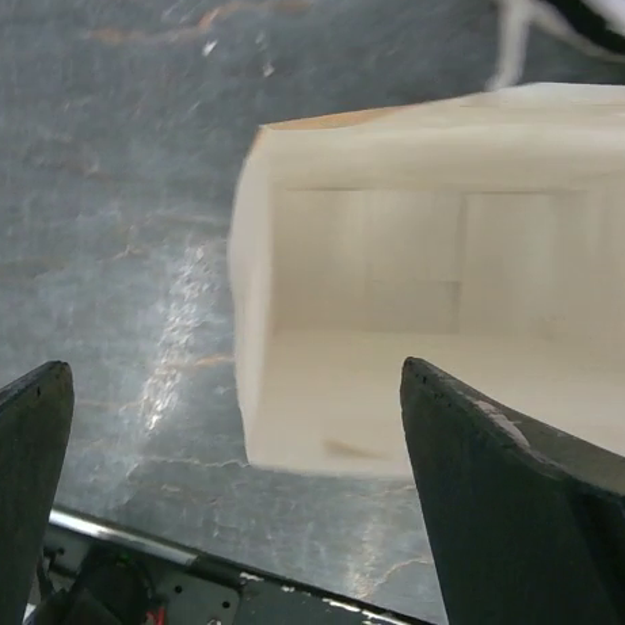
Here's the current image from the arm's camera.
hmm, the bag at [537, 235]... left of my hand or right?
right
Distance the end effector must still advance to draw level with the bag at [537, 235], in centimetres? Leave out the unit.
21.3
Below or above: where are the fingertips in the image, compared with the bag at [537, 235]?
below
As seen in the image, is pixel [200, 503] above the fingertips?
no
